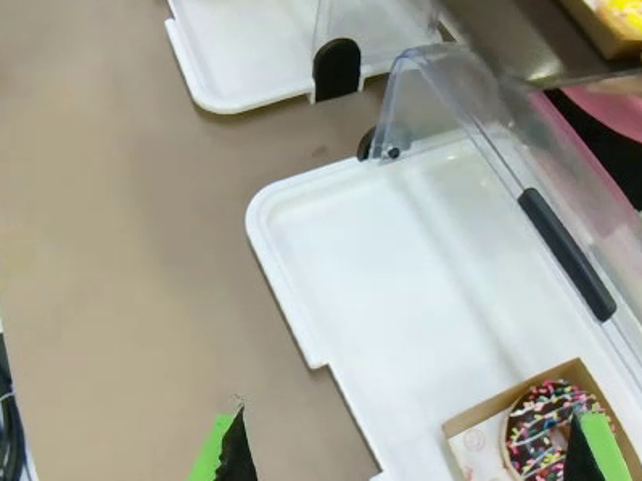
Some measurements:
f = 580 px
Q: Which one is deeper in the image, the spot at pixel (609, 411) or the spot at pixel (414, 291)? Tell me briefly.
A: The spot at pixel (414, 291).
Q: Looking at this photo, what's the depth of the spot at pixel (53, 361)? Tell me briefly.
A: Looks like 47.5 cm.
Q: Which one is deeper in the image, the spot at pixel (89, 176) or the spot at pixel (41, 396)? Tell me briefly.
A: I'd go with the spot at pixel (89, 176).
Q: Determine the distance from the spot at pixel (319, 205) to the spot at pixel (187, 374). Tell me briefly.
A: Just about 20.0 cm.
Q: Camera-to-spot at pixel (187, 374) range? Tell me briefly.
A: I'd estimate 47.6 cm.
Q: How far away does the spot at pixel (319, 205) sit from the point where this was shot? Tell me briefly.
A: Its depth is about 55.5 cm.
